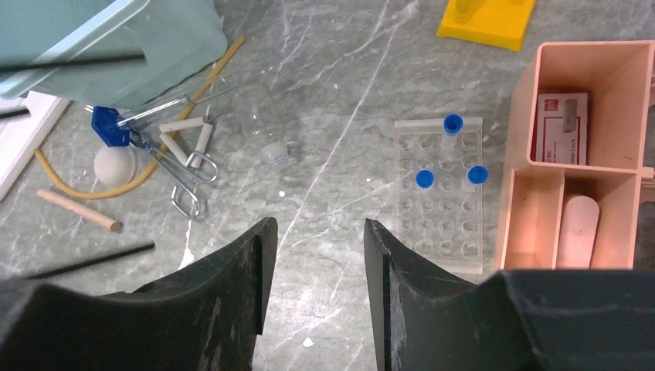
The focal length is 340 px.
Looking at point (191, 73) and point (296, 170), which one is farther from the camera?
point (191, 73)

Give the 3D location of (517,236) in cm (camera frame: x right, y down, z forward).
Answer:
(16.0, 4.6, 29.0)

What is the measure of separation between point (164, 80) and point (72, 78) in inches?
3.79

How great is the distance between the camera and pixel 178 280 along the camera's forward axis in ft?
0.25

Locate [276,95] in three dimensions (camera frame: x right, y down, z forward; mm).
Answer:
(-66, -101, 384)

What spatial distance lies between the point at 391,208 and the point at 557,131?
158 mm

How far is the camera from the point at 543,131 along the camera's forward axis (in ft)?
0.93

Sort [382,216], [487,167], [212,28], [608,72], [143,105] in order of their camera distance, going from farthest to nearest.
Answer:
[143,105], [212,28], [382,216], [487,167], [608,72]

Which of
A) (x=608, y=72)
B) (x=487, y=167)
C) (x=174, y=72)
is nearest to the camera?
(x=608, y=72)

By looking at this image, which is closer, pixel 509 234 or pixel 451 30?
pixel 509 234

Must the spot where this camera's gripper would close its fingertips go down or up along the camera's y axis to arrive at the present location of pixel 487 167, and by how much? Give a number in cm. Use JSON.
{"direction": "up", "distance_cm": 3.4}

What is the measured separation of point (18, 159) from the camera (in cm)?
49.3

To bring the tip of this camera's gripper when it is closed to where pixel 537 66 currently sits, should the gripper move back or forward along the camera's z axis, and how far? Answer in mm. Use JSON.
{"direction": "forward", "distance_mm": 77}

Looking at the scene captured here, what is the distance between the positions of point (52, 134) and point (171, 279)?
569 millimetres

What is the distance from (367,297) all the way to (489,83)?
24.0 cm

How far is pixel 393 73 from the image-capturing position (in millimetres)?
345

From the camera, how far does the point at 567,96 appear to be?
281 mm

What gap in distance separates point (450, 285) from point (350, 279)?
0.919 ft

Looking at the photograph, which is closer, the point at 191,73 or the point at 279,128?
the point at 279,128

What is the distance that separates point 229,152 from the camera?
398 millimetres

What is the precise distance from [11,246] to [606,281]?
701mm

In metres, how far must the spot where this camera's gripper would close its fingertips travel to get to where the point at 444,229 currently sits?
0.20

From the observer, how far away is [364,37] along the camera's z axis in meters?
0.36

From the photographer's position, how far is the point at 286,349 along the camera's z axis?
1.173ft

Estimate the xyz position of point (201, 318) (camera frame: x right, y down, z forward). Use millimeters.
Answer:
(-26, 26, 65)

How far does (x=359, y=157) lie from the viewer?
1.147 feet

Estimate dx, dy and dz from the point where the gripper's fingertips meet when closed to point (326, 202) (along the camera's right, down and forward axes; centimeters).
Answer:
(-0.2, 0.1, 20.7)
